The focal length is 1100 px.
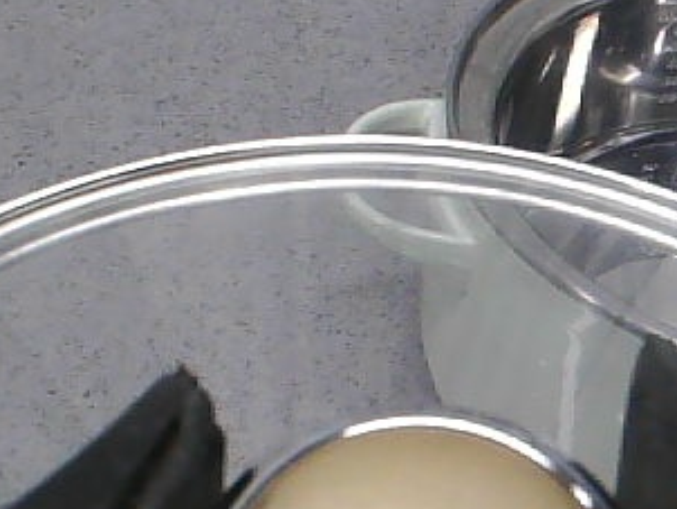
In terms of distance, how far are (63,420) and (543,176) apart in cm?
29.1

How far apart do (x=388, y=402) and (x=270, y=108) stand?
0.206 m

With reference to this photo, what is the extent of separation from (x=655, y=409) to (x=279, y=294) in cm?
37.7

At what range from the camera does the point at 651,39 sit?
438 millimetres

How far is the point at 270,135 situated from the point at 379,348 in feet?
0.515

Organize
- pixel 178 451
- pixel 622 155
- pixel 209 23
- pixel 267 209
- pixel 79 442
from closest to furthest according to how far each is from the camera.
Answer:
pixel 178 451 → pixel 79 442 → pixel 622 155 → pixel 267 209 → pixel 209 23

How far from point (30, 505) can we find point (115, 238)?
43.1 cm

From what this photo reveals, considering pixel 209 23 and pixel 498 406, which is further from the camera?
pixel 209 23

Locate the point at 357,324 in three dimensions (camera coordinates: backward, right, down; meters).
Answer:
(-0.473, 0.008, 0.030)

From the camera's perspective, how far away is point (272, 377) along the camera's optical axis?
0.454 m

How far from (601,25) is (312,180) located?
0.842 ft

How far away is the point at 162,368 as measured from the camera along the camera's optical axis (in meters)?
0.460

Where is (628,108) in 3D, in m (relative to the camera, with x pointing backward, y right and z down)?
(-0.455, 0.123, -0.062)

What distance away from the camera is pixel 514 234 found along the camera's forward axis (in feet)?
1.043

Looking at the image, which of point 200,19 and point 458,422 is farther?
point 200,19

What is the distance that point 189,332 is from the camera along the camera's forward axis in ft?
1.551

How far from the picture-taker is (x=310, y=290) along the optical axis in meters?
0.488

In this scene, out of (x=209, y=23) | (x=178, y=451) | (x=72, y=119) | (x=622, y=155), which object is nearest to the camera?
(x=178, y=451)

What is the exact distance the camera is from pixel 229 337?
47.0 centimetres

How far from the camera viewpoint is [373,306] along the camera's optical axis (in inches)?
18.91

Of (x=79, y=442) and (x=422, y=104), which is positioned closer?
(x=422, y=104)

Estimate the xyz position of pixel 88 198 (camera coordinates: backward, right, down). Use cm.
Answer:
(-19.4, -4.3, -1.0)

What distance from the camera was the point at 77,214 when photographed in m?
0.194
